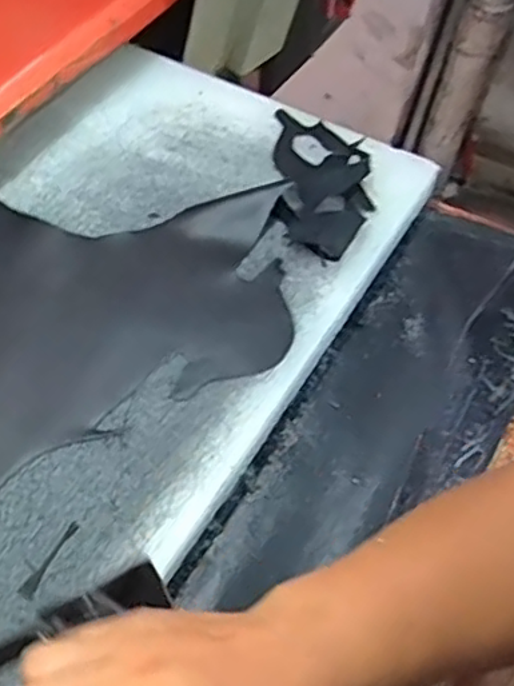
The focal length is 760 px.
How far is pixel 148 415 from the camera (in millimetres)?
544

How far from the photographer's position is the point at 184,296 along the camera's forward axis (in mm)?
608

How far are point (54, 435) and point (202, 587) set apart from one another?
14.4 cm

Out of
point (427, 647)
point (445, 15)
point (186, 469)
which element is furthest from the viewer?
point (445, 15)

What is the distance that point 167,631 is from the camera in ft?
1.006

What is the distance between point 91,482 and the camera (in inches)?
20.04

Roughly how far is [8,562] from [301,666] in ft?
0.783

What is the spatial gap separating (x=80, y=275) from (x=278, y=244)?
0.557ft

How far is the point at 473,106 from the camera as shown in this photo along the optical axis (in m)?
2.082

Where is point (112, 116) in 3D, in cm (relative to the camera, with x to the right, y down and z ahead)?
(-14.2, -22.3, 73.3)

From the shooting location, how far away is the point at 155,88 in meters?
0.756

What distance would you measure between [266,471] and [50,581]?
0.175 meters

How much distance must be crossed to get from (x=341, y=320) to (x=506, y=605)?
12.05 inches

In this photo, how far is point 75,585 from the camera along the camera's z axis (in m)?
0.465

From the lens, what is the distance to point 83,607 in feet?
1.291

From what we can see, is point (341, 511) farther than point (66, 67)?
No

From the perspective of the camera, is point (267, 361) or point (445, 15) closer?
point (267, 361)

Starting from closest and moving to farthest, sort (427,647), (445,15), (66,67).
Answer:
(427,647) → (66,67) → (445,15)

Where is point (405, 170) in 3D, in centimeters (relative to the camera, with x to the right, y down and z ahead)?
(13.4, -15.9, 71.3)

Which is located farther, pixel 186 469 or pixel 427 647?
pixel 186 469

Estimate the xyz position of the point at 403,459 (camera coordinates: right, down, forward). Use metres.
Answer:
(0.105, 0.084, 0.572)

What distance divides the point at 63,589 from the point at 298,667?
0.207 metres

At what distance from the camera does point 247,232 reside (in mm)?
640
